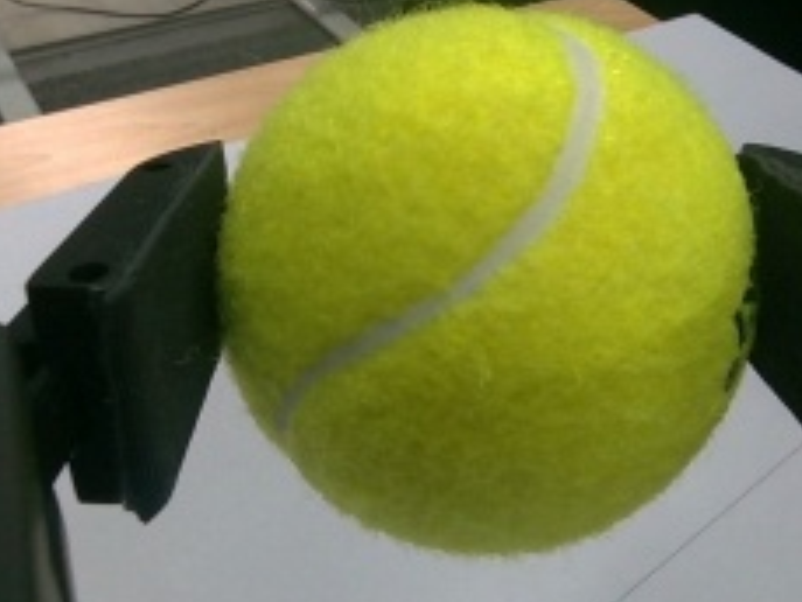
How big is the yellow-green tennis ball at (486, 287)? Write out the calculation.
Actual size: about 6.5 cm
Edges: (486, 8), (486, 551)
Size in the image = 551 - 8 = 543 px
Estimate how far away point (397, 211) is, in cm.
8.1
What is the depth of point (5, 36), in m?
1.721
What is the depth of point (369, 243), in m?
0.082
